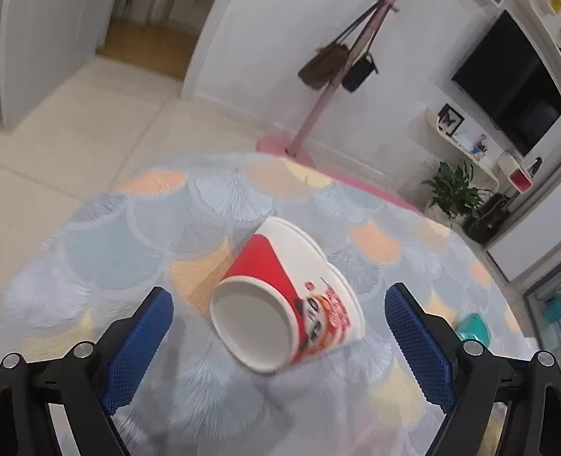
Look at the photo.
1. Figure out whether the spot at pixel (261, 214) or the spot at pixel (170, 418) is nearer the camera.
spot at pixel (170, 418)
2. Would you say the teal packet near (473, 325) or the spot at pixel (439, 75) is farther from the camera?
spot at pixel (439, 75)
3. How far is the spot at pixel (427, 156) to the teal packet near (473, 325)? [meters] No need to be exact.
1.89
4. Could you estimate how far the spot at pixel (176, 11) is from the camera? [meters] No need to be exact.
2.12
5. Depth reading at the spot at pixel (427, 156)? [meters] No need to be exact.
1.82
6. Along the viewing direction, how far away is the spot at pixel (276, 195)? [meters] No need to be exact.
0.24
